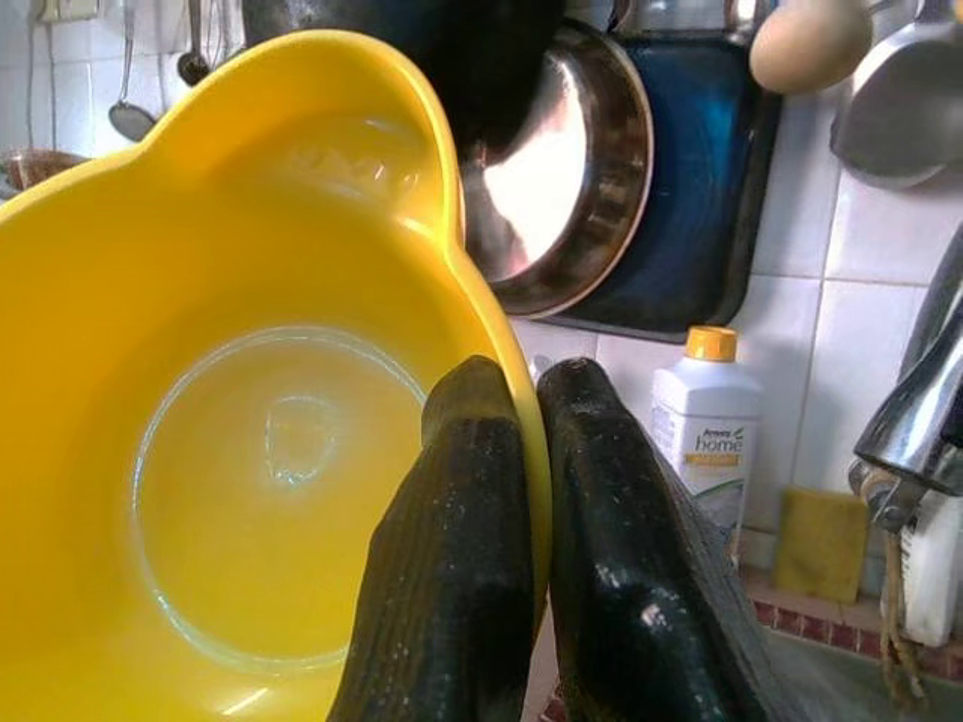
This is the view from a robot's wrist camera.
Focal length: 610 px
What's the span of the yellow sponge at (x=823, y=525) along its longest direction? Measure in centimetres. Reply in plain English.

around 9.3cm

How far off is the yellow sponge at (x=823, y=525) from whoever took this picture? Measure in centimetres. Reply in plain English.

Approximately 52.4cm.

